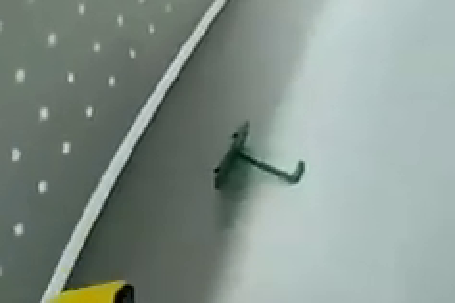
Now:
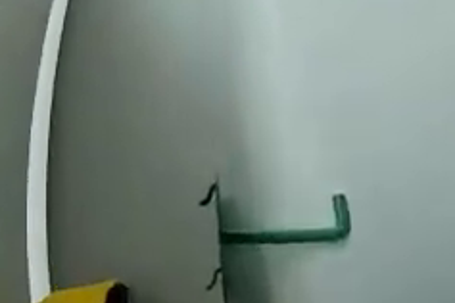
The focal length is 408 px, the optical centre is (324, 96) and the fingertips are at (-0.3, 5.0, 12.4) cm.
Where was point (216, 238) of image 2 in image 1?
[231, 155]
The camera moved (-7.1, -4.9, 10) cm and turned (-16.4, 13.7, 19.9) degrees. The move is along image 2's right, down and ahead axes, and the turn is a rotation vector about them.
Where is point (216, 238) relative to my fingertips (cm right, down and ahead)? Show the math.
Same point in image 1: (231, 155)
Lens distortion: large, but it has little effect on this depth
With the camera's turn undone = (231, 155) rotated by (16.4, -13.7, -19.9) degrees = (131, 87)
Disparity in y = 87 - 238 = -151 px
Pixels from centre = 87 - 96 = -9 px
Depth = (focal length * move down - pixels from centre * move ahead) / disparity = (408 * (-4.9) - (-9) * 10) / (-151) = (-1999.2 - (-90)) / (-151) = -1909.2 / (-151) = 12.6 cm
Right of the camera ~ -3.6 cm
Down from the camera ~ 4.7 cm
Offset = (right, down, depth) - fingertips = (-3.6, 4.7, 12.6) - (-0.3, 5.0, 12.4) = (-3.3, -0.3, 0.2) cm
Between the fingers? maybe
